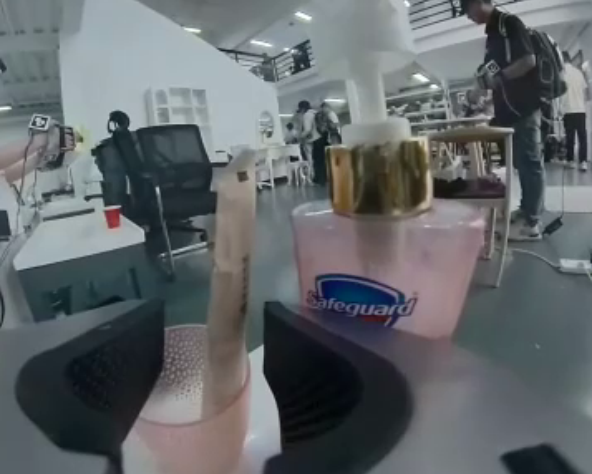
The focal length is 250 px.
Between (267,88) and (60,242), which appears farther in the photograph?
(267,88)

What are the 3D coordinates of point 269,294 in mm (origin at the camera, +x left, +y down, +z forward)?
(126, 290, 1286)

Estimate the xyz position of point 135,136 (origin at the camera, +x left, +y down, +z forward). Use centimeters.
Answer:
(106.2, -65.2, 133.8)

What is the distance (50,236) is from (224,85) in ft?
13.227

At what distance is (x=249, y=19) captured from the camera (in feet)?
18.211

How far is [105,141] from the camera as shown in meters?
1.693

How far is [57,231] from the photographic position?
0.732 metres

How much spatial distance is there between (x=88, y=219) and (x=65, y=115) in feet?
6.306

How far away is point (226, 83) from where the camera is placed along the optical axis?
12.154 ft

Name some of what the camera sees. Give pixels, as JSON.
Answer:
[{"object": "pink cup", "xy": [184, 421]}]

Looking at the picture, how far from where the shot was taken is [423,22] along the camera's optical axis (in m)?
3.985

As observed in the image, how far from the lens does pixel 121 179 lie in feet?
5.511

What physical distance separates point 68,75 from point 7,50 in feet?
3.174

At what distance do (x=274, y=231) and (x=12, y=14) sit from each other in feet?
11.642

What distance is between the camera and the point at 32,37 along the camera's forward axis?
3.826 ft

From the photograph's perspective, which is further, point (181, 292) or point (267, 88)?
point (267, 88)

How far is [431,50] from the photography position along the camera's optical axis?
3.919m

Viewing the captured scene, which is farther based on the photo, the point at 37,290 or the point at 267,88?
the point at 267,88
